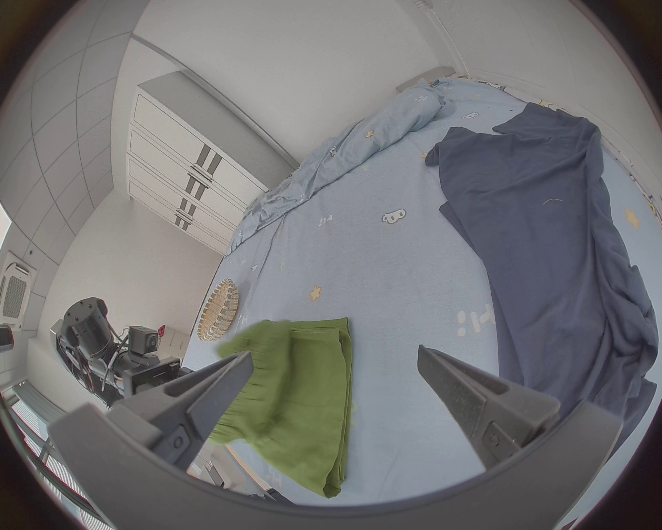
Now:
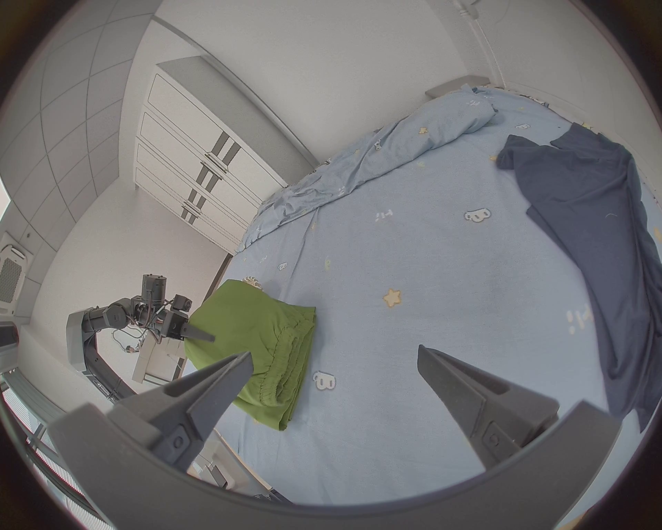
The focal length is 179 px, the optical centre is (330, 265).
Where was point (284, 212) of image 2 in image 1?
[260, 218]
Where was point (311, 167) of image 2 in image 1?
[291, 170]
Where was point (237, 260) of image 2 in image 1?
[225, 263]
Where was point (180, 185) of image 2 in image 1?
[171, 195]
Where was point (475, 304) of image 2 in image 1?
[370, 300]
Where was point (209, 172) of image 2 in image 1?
[196, 182]
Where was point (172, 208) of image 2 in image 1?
[166, 217]
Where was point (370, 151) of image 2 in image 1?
[326, 158]
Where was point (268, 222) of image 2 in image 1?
[248, 227]
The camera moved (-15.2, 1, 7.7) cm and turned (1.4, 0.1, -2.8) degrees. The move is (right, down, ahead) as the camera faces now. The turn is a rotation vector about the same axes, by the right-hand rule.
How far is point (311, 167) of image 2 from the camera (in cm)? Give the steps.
Same point in image 1: (291, 170)
Lens distortion: too large to triangulate
Depth by eye ≈ 163.4 cm
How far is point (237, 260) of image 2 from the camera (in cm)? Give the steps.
Same point in image 1: (225, 263)
Lens distortion: too large to triangulate
Depth by eye ≈ 117.6 cm
